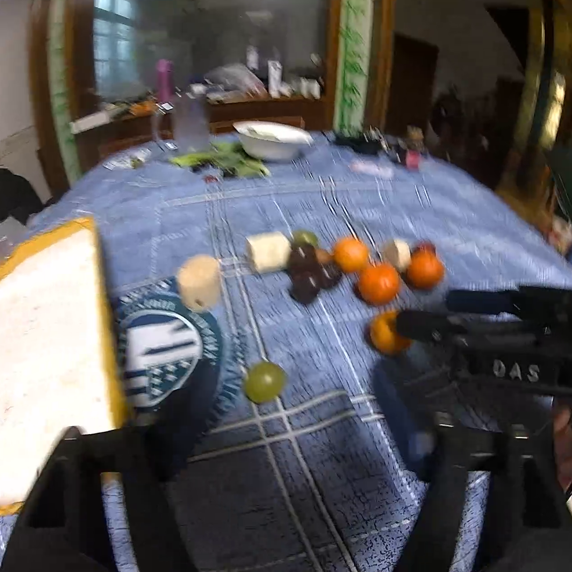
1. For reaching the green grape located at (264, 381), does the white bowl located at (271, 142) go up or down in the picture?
down
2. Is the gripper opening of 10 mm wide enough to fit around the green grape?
no
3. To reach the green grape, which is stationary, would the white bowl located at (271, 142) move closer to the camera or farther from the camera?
closer
